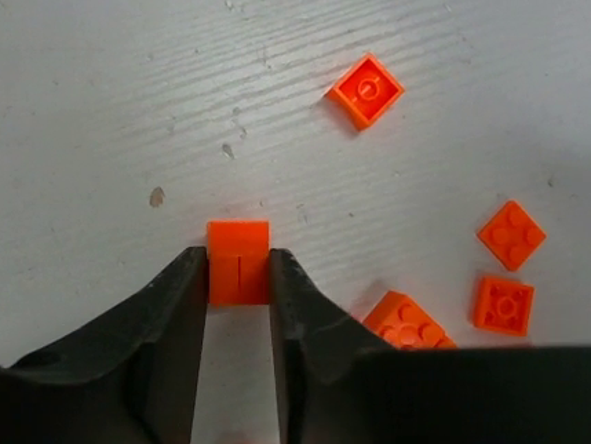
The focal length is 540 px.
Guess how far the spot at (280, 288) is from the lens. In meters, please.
0.114 m
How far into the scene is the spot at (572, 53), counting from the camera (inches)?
7.0 in
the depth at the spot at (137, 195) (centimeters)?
15.1 cm
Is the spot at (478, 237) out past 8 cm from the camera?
Yes
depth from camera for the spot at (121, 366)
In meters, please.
0.068 m
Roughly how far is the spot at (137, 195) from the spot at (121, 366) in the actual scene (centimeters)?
9.0 cm
